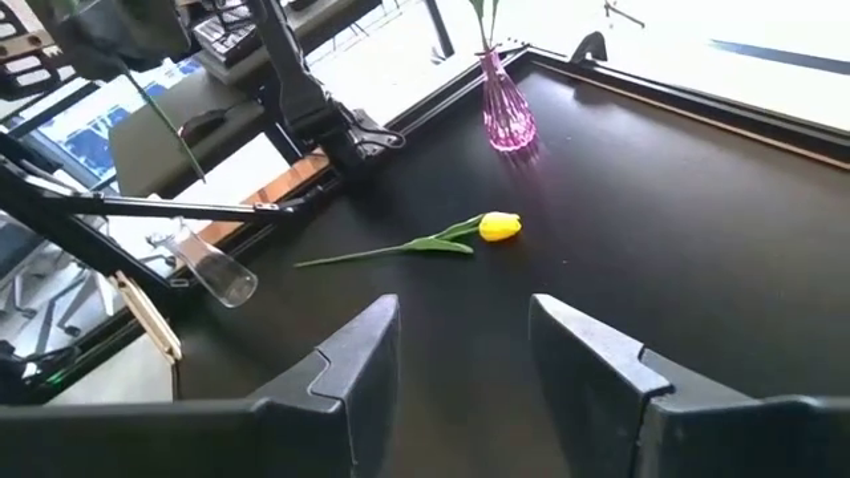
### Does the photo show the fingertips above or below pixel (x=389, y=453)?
above

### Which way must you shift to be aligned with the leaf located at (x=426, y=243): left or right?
left

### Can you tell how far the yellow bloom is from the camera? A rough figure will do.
roughly 515 millimetres

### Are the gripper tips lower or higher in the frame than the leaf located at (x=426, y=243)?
lower

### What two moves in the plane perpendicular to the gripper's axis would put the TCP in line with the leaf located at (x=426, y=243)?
19 millimetres left and 144 millimetres down

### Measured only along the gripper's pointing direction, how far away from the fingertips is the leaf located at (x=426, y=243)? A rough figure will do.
roughly 423 millimetres

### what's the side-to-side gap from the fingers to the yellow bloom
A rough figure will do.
68 millimetres right

